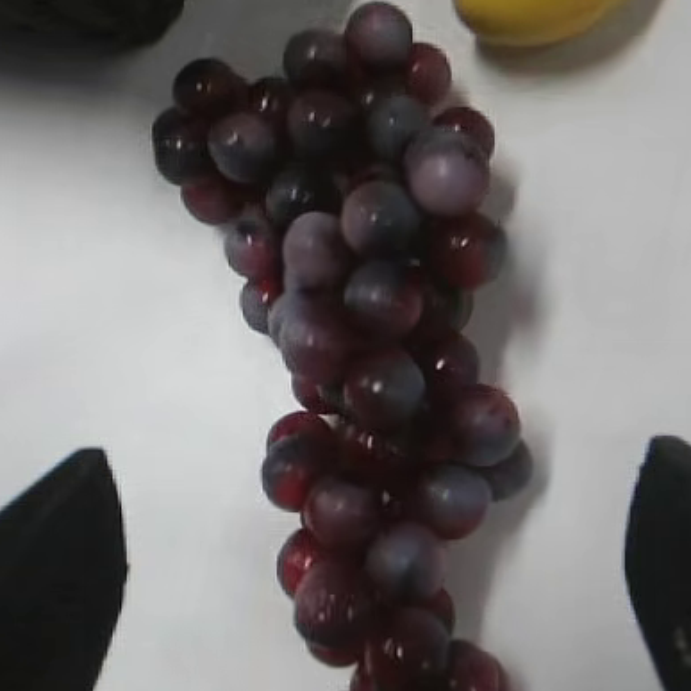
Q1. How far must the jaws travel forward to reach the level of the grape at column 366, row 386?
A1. Still 2.9 in.

